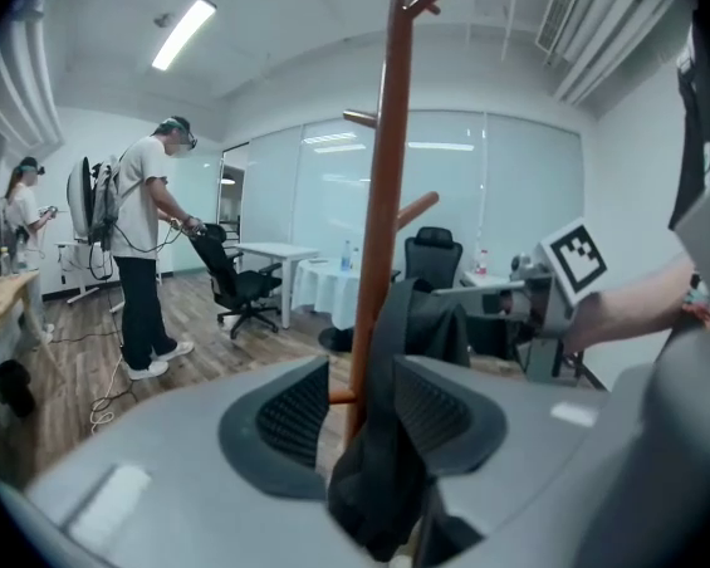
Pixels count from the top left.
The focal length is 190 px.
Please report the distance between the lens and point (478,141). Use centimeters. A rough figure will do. 138
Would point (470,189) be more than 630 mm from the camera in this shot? yes
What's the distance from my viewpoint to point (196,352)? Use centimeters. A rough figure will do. 132
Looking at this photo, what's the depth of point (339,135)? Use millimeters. 1880
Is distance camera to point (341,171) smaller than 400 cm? yes
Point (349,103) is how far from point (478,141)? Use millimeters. 1567
